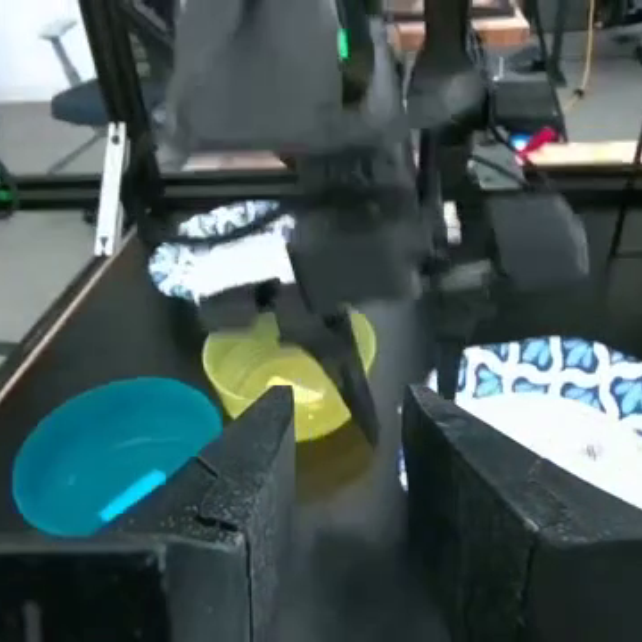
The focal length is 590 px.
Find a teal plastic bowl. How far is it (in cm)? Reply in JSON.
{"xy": [116, 439], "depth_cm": 39.0}
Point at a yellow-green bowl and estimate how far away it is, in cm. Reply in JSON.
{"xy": [250, 364], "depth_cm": 44.7}
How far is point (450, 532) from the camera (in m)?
0.08
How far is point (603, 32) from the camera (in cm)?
428.2
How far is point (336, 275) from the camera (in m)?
0.21
